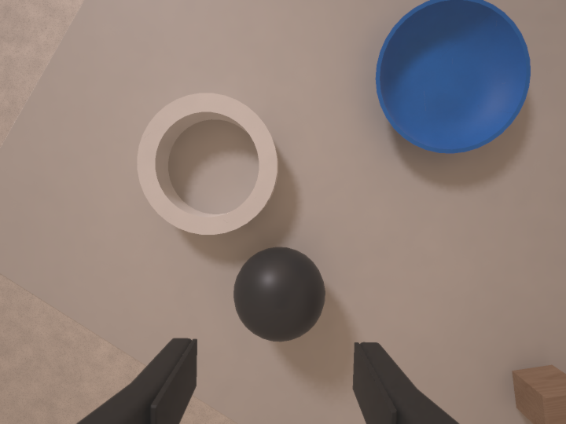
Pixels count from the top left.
Q: distance between the bowl seen at (453, 74) and the ball seen at (279, 294)? Report lengths in centimeters. Answer in JSON. -> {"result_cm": 20.9}
How far is the bowl seen at (453, 74) from where the picture was taken? Report lengths in centimeters. Answer in JSON. -> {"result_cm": 23.1}
I need to know if the cube seen at (541, 394) is closer than 11 cm to the camera. Answer in JSON. -> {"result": false}
Give the depth of the ball seen at (279, 294) relative to the camera. Report lengths in centimeters. Answer in JSON. -> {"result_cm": 18.6}
Can you tell how far the surface at (245, 166) is from the camera? Report lengths in centimeters. Answer in JSON. -> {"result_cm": 24.3}
